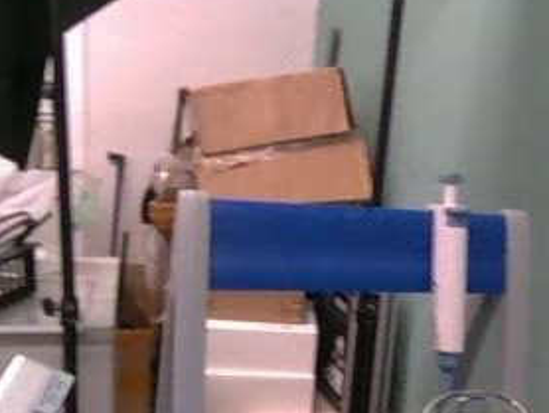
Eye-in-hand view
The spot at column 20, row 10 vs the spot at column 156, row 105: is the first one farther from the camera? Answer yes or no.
no
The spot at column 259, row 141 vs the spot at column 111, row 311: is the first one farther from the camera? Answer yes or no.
yes
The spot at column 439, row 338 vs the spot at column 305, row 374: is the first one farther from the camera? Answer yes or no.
no
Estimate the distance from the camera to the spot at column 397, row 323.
180 cm
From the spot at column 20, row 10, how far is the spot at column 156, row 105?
159 cm
